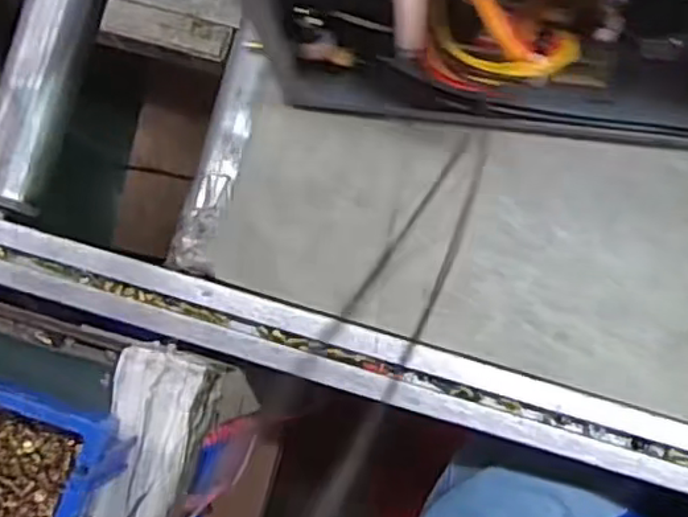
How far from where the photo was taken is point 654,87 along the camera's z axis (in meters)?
0.465

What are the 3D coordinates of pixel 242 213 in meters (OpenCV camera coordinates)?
(-0.063, -0.027, 0.475)

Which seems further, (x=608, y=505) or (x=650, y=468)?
(x=608, y=505)

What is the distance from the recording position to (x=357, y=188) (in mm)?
482

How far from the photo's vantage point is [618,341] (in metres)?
0.452

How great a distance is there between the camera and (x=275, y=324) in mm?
468

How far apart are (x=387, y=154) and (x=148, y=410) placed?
21.6 centimetres

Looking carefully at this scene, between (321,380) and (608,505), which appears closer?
(321,380)

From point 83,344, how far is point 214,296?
0.271ft

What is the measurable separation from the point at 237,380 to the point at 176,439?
7.7cm

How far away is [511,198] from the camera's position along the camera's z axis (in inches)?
18.33

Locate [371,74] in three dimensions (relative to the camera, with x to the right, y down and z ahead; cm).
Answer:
(1.8, -11.3, 47.1)

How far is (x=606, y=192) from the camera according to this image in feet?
1.526

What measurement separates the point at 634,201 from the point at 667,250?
36mm

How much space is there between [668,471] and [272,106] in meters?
0.330

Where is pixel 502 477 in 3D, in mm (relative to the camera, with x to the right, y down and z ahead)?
(116, 161, 536)

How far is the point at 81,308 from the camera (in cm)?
48.4

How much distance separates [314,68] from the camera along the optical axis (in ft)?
1.523

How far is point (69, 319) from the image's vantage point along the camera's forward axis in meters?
0.481

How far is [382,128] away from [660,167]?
176 millimetres

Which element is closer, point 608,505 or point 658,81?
point 658,81
